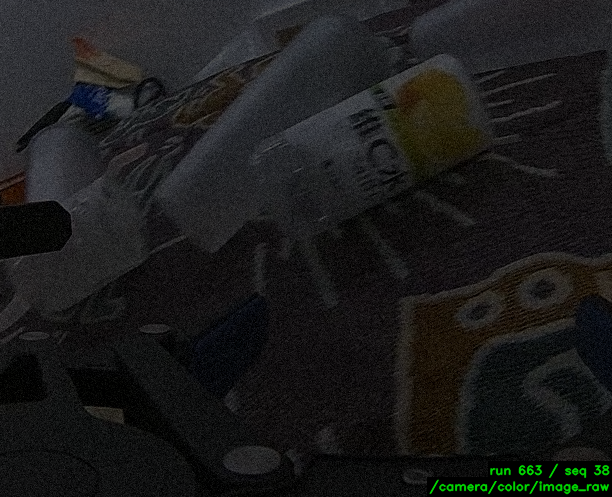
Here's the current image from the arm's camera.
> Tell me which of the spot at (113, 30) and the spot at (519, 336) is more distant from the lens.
In this photo, of the spot at (113, 30) and the spot at (519, 336), the more distant one is the spot at (113, 30).
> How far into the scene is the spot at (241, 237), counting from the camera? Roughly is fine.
The spot at (241, 237) lies at roughly 35cm from the camera.
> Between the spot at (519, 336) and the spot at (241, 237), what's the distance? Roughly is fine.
As the crow flies, the spot at (519, 336) to the spot at (241, 237) is 20cm.
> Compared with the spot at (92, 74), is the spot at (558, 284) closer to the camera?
Yes.
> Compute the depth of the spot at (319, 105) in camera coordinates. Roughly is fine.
The spot at (319, 105) has a depth from the camera of 36cm.
